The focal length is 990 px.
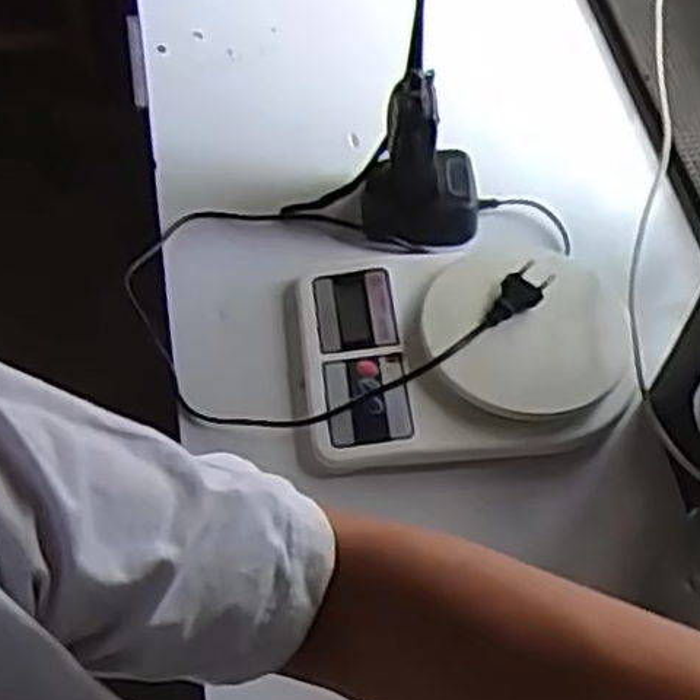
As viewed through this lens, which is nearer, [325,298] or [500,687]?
[500,687]

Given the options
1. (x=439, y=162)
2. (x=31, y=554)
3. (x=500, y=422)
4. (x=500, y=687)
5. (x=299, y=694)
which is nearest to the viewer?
(x=31, y=554)

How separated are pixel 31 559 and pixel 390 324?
43.6 centimetres

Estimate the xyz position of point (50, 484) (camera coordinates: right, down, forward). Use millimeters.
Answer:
(-89, 40, 290)

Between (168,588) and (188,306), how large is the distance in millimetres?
433

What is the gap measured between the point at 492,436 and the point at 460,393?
3.6cm

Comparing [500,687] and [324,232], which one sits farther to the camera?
[324,232]

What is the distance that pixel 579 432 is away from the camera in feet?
2.16

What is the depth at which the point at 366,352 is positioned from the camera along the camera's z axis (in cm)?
68.3

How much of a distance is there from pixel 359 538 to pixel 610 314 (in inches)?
14.36

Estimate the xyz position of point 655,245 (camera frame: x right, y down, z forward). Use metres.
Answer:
(0.325, -0.111, 1.066)

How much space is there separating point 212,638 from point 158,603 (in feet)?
0.10

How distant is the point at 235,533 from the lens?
0.33 m

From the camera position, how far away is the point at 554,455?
0.66 m

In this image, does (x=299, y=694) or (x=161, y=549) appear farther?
(x=299, y=694)

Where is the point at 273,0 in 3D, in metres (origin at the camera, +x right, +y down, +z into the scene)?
(-0.099, -0.449, 1.287)

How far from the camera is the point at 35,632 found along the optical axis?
287mm

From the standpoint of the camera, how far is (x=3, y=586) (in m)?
0.28

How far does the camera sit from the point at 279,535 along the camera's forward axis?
34.6cm

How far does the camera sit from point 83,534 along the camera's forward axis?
296 millimetres

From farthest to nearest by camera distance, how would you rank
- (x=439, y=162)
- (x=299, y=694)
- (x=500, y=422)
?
(x=439, y=162), (x=500, y=422), (x=299, y=694)

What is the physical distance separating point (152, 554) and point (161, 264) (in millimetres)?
452

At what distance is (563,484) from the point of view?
2.163 ft
